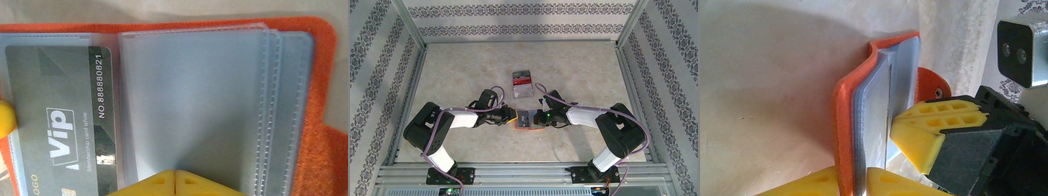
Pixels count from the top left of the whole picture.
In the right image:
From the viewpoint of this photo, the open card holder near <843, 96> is 0.07 m away.
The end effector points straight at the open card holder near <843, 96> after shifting 0.00 m left and 0.04 m up.
